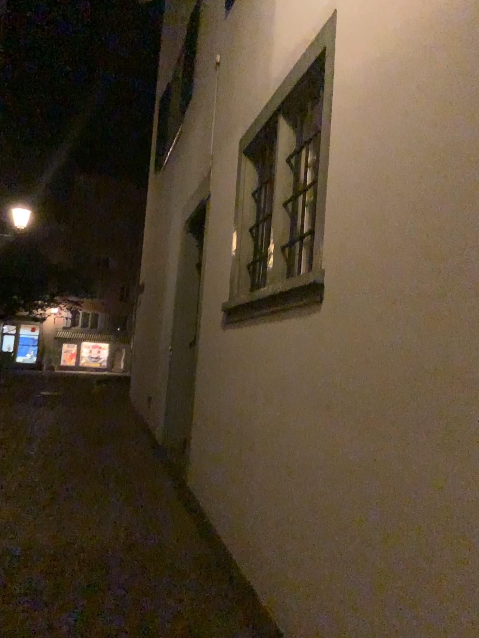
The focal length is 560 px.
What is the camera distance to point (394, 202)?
206 cm

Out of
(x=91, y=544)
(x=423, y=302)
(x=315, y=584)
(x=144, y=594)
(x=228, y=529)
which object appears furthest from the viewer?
(x=91, y=544)

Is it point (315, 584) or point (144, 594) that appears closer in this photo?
point (315, 584)

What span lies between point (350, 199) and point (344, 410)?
91 centimetres

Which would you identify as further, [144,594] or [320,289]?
[144,594]

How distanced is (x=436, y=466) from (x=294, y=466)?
3.79ft

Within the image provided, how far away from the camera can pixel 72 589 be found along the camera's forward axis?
11.4 ft

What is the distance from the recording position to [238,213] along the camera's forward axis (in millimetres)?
4520

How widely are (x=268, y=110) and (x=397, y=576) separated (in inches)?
115

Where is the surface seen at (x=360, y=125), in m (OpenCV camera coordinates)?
(0.52, -0.83, 2.41)

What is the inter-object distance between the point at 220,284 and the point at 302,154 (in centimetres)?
174

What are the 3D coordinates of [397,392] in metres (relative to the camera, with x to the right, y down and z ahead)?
(0.54, 0.25, 1.93)

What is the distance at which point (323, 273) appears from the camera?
104 inches

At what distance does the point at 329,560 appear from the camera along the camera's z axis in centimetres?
230

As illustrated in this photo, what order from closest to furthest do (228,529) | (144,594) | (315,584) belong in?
(315,584) → (144,594) → (228,529)

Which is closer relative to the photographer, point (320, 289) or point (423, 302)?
point (423, 302)

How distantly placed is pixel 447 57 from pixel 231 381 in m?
2.74

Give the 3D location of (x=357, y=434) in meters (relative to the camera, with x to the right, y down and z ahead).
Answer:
(0.46, 0.44, 2.17)

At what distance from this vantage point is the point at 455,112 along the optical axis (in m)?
1.74

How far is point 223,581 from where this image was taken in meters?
3.65

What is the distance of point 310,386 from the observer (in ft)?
8.77

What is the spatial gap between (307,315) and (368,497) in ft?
3.31

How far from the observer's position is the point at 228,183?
4.81 m
